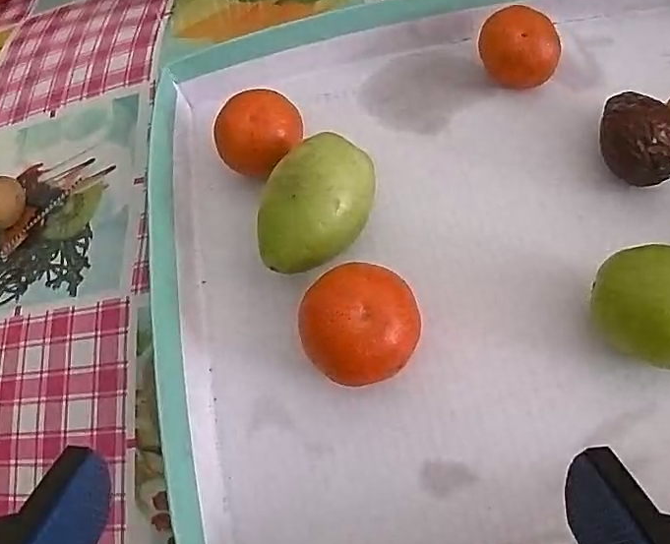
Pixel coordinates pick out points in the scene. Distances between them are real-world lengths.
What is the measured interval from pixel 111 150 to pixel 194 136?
0.162 feet

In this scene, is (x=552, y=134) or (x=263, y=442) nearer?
(x=263, y=442)

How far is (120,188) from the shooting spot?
27.1 cm

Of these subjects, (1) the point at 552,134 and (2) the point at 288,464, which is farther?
(1) the point at 552,134

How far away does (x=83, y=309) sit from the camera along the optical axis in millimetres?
242

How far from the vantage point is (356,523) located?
0.183 metres

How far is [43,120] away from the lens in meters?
0.301

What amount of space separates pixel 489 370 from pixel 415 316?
0.034 meters

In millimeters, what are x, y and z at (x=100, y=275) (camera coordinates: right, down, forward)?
(-101, 1, 248)

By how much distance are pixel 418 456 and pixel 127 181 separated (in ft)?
0.599

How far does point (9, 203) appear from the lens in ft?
0.862

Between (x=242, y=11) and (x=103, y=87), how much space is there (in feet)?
0.284

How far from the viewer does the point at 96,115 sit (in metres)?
0.294

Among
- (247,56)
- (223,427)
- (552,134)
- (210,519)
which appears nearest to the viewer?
(210,519)

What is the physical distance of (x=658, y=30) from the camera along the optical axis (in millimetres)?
252

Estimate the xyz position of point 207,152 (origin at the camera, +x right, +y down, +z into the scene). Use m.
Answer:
(-0.057, -0.053, 0.262)

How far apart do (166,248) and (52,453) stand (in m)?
0.094

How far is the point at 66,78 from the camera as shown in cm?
31.3

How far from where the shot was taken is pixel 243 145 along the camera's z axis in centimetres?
22.9

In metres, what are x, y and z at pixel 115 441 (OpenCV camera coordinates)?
(-0.083, 0.064, 0.213)

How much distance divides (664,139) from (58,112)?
0.970 feet

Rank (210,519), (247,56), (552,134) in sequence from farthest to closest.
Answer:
(247,56) → (552,134) → (210,519)

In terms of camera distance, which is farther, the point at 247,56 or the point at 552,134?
the point at 247,56
